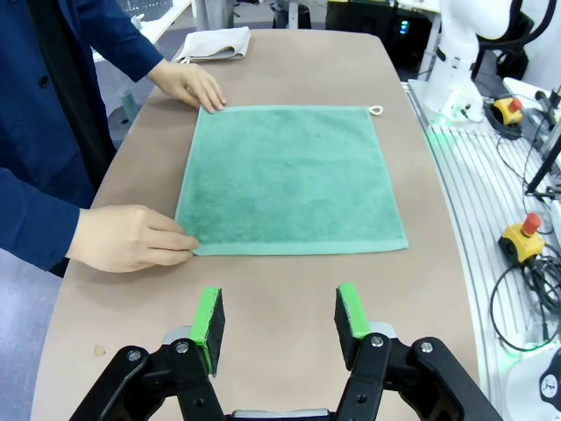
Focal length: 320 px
the surface at <266, 165> z distance from camera: 52.5cm
range the surface at <42, 48> to the surface at <321, 336>: 55.1cm
distance camera to the surface at <521, 260>: 51.7cm
the surface at <133, 102> ↔ the surface at <316, 15> distance: 216.6cm
closer to camera (the surface at <133, 102> vs the surface at <42, 48>): the surface at <42, 48>
the surface at <529, 55> camera range: 210.5cm
